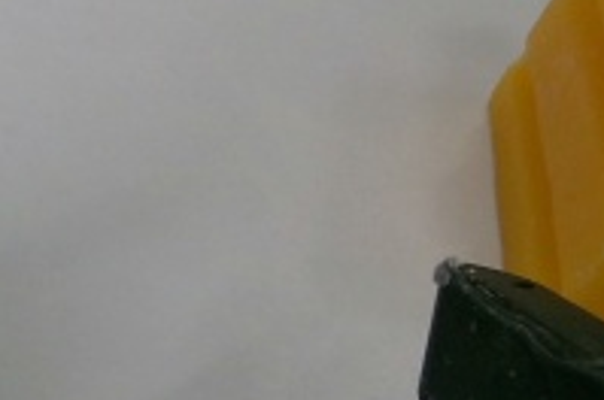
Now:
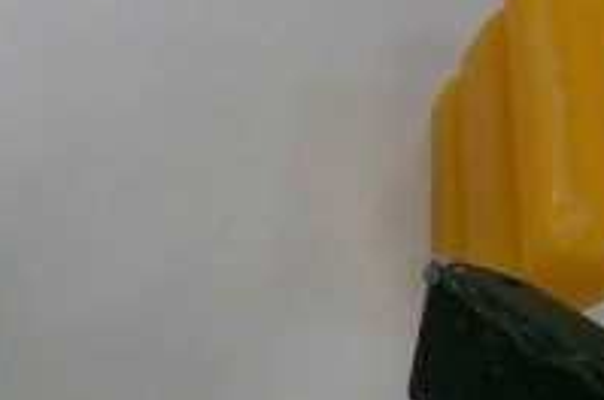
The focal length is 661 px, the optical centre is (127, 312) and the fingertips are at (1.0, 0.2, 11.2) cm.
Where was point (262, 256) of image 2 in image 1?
[302, 241]
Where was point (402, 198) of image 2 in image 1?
[461, 188]
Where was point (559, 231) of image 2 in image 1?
out of view
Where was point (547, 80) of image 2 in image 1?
out of view
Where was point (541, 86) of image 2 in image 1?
out of view
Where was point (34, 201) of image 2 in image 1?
[43, 170]
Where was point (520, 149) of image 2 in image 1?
out of view
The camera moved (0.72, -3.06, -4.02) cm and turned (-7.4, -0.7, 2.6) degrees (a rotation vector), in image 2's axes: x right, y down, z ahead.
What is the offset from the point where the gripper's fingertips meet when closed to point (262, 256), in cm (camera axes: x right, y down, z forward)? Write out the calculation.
Same point in image 1: (302, 241)
Lens distortion: small
Without the rotation = (302, 241) rotated by (7.4, 0.7, -2.6) degrees = (309, 144)
Parallax in y = 144 − 256 = -112 px
Pixels from centre = 144 − 312 = -168 px
Depth = (focal length × move down − pixels from centre × move ahead) ÷ parallax = (661 × (-3.06) − (-168) × (-4.02)) ÷ (-112) = (-2022.66 − 675.36) ÷ (-112) = -2698.02 ÷ (-112) = 24.1 cm
Right of the camera = (x − centre x) × depth ÷ focal length = (262 − 127) × 24.1 ÷ 661 = 4.9 cm
Down from the camera = (y − centre y) × depth ÷ focal length = (256 − 312) × 24.1 ÷ 661 = -2.0 cm
Offset = (right, down, depth) − fingertips = (4.9, -2.0, 24.1) − (1.0, 0.2, 11.2) = (3.9, -2.2, 12.9) cm
If I closed now, would that point be between the fingertips? no
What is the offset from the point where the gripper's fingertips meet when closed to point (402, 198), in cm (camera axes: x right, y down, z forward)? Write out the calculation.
Same point in image 1: (461, 188)
Lens distortion: small
Without the rotation = (461, 188) rotated by (7.4, 0.7, -2.6) degrees = (475, 80)
Parallax in y = 80 − 198 = -118 px
Pixels from centre = 80 − 312 = -232 px
Depth = (focal length × move down − pixels from centre × move ahead) ÷ parallax = (661 × (-3.06) − (-232) × (-4.02)) ÷ (-118) = (-2022.66 − 932.64) ÷ (-118) = -2955.3 ÷ (-118) = 25.0 cm
Right of the camera = (x − centre x) × depth ÷ focal length = (402 − 127) × 25.0 ÷ 661 = 10.4 cm
Down from the camera = (y − centre y) × depth ÷ focal length = (198 − 312) × 25.0 ÷ 661 = -4.3 cm
Offset = (right, down, depth) − fingertips = (10.4, -4.3, 25.0) − (1.0, 0.2, 11.2) = (9.4, -4.5, 13.8) cm
If I closed now, would that point be between the fingertips? no
